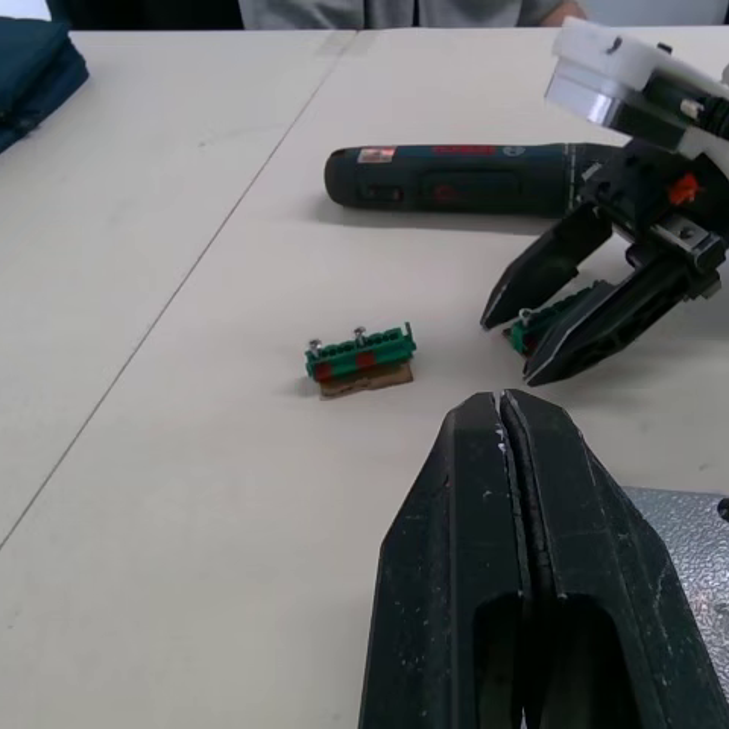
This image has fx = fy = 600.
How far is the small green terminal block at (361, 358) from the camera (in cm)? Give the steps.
True span ~ 4.7 cm
Endpoints: (307, 370), (415, 348)
Span in the image = sqrt((415 - 307)**2 + (370 - 348)**2) = 110 px
Depth = focal length * true span / span in the image = 600 * 4.7 / 110 = 25.6 cm
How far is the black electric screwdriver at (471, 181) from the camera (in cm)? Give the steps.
True span ~ 3.6 cm
Endpoints: (471, 145), (471, 211)
Span in the image = 211 - 145 = 66 px
Depth = focal length * true span / span in the image = 600 * 3.6 / 66 = 32.7 cm
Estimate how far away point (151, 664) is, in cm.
18.5
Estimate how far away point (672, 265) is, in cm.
22.4
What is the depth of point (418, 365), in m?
0.265
